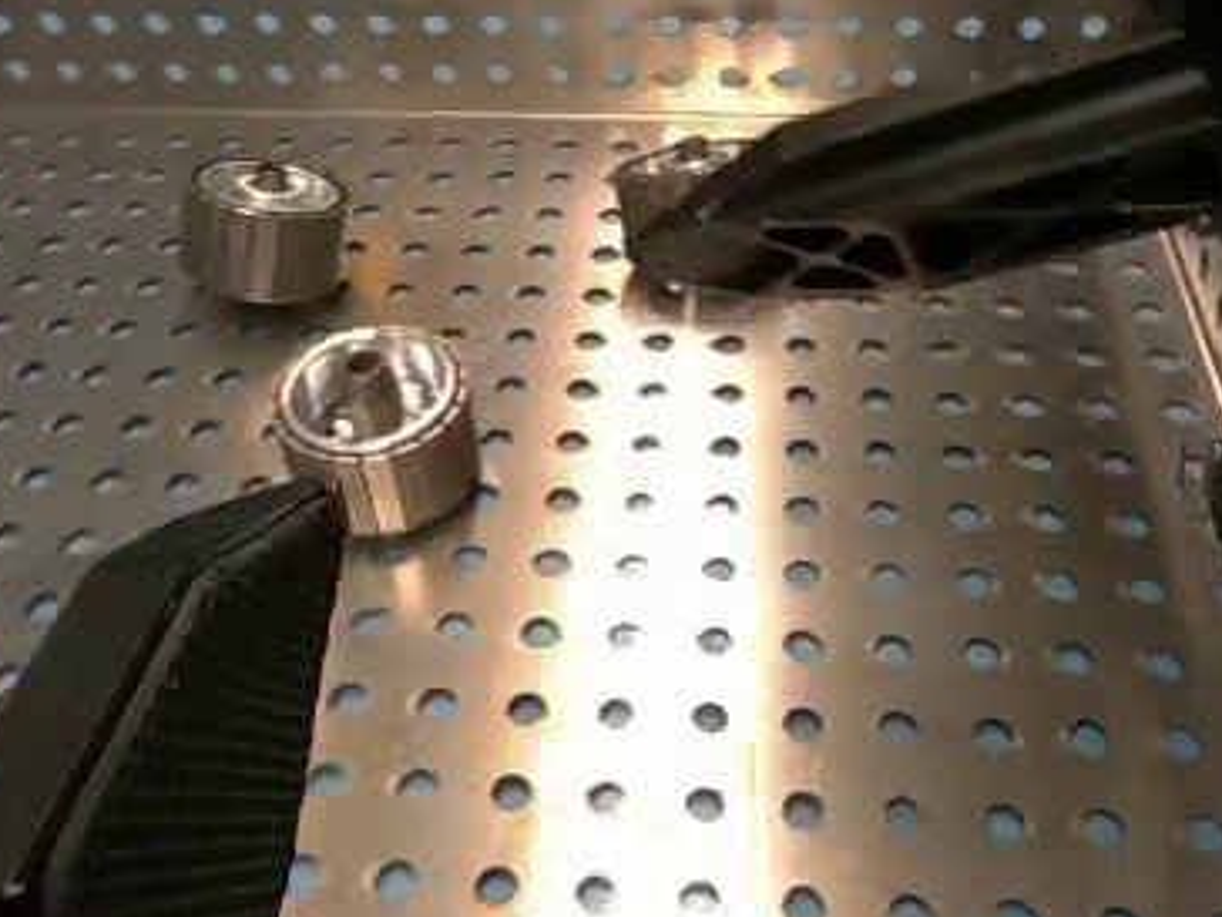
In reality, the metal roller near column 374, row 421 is 1.3 inches wide.
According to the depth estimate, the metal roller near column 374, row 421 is 9.4 inches from the camera.
